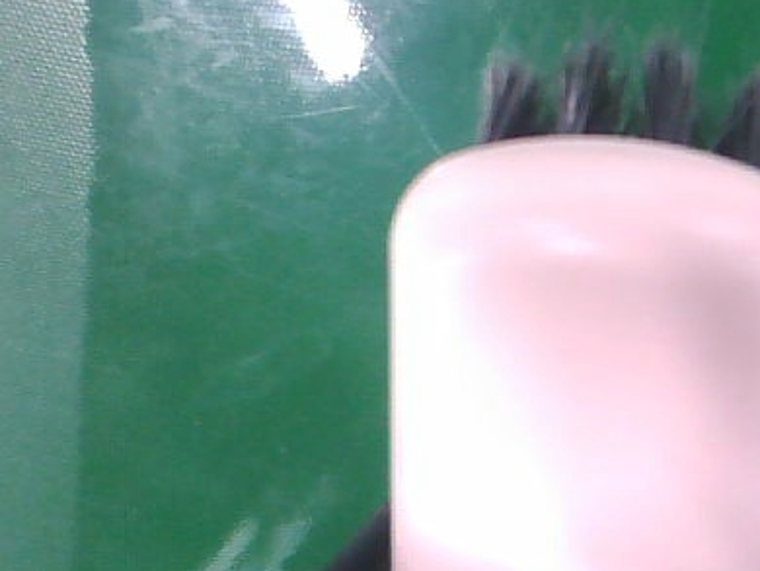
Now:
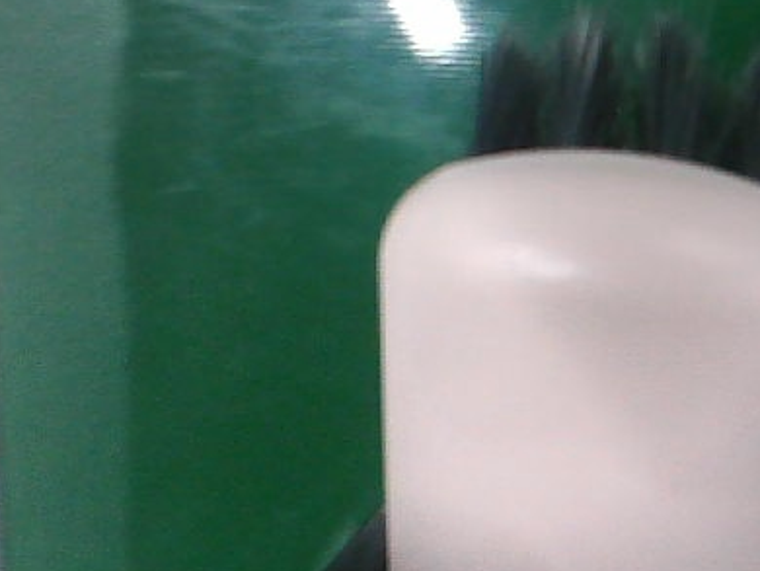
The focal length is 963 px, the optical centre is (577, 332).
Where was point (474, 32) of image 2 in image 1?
out of view
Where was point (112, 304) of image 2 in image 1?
[74, 148]
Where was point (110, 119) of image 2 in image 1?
out of view
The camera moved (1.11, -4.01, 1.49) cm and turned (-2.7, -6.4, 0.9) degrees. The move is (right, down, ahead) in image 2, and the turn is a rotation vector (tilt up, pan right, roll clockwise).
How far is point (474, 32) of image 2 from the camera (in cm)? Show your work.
Match in image 1: out of view, so can't triangulate
Estimated depth ≈ 16.6 cm
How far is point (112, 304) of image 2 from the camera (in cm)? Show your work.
Match in image 1: (74, 148)
Lens distortion: small
Corrected for the turn = (74, 148) rotated by (2.7, 6.4, -0.9) degrees = (197, 118)
Disparity in y = 118 − 304 = -186 px
Pixels from centre = 118 − 332 = -214 px
Depth = (focal length × move down − pixels from centre × move ahead) / disparity = (963 × (-4.01) − (-214) × 1.49) / (-186) = (-3861.63 − (-318.86)) / (-186) = -3542.77 / (-186) = 19.0 cm
